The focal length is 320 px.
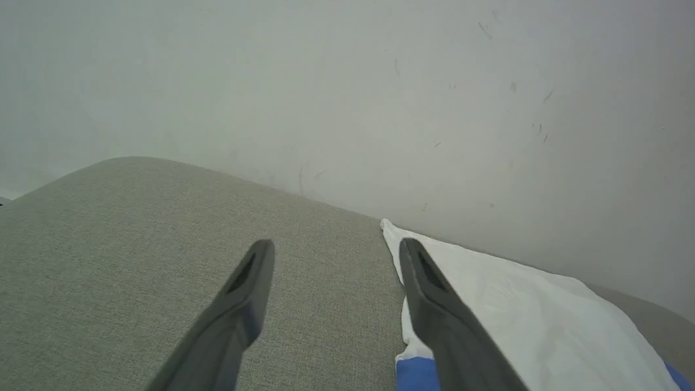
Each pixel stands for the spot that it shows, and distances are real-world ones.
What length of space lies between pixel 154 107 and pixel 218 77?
0.535 feet

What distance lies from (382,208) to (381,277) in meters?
0.330

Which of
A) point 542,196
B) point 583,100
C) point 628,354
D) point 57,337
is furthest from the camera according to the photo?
point 542,196

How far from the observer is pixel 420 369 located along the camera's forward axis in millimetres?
241

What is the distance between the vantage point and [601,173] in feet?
1.999

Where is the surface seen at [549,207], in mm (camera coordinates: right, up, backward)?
(412, -24, -646)

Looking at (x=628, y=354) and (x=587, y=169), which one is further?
(x=587, y=169)

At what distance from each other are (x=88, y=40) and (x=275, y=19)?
0.381 metres

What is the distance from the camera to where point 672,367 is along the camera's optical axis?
34.5 centimetres

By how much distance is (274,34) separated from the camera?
0.584 m

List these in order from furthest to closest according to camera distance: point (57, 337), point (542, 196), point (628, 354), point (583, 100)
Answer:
point (542, 196) → point (583, 100) → point (628, 354) → point (57, 337)

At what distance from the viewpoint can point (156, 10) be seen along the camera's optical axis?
59.4 cm

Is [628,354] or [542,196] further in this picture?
[542,196]

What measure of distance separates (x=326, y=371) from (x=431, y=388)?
0.083 m

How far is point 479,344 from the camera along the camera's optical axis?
6.5 centimetres

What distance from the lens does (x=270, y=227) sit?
1.359 feet

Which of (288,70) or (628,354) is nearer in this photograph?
(628,354)

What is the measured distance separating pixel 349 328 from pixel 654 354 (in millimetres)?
385

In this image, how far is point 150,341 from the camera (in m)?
0.237

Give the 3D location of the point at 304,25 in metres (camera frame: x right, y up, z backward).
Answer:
(-0.075, 0.290, -0.573)

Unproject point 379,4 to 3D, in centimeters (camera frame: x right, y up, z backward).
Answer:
(5.2, 31.1, -54.5)

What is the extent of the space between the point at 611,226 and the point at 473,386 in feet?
2.588

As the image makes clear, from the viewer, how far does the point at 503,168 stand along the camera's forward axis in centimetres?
62.8
